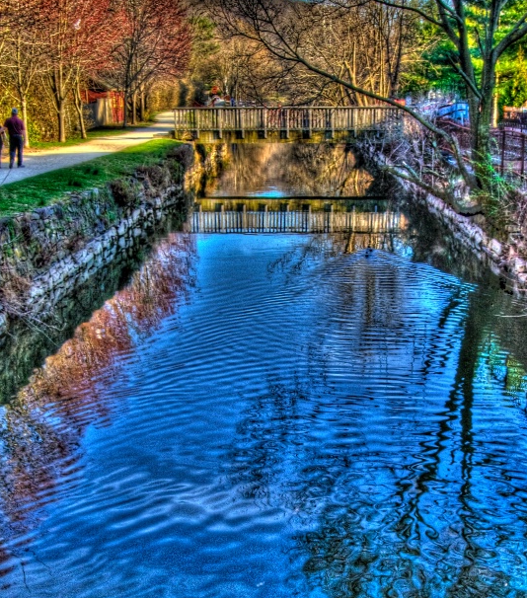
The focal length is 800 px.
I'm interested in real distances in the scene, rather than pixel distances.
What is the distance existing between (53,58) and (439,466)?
77.9 ft

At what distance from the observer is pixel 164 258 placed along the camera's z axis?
16.6 metres

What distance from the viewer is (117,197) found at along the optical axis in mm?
18467

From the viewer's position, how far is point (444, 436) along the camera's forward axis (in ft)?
25.1

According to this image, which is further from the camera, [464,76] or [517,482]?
[464,76]

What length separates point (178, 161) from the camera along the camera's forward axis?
2679cm

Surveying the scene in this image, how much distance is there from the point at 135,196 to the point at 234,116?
13961 mm

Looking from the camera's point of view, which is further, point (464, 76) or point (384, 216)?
point (384, 216)

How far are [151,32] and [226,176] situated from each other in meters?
10.7

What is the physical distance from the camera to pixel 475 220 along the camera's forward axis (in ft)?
56.4

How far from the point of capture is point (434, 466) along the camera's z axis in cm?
707

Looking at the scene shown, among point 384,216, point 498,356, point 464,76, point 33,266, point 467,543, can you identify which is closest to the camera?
point 467,543

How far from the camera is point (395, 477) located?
270 inches

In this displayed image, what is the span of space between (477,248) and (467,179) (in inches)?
56.6

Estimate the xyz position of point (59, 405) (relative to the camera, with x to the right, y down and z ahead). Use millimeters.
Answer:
(-2202, 1148, 8629)

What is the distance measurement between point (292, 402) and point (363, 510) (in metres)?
2.33

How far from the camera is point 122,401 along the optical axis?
855cm

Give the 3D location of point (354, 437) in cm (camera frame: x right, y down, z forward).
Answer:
(88, 134, 765)

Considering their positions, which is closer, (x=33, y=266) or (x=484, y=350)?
(x=484, y=350)

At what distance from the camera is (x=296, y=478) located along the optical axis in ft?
22.6

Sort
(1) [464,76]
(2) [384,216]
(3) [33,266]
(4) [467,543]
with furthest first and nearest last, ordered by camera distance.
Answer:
(2) [384,216]
(1) [464,76]
(3) [33,266]
(4) [467,543]

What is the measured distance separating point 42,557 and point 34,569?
0.16 metres

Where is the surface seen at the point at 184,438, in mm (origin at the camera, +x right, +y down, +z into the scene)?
(-767, 1349, 7677)
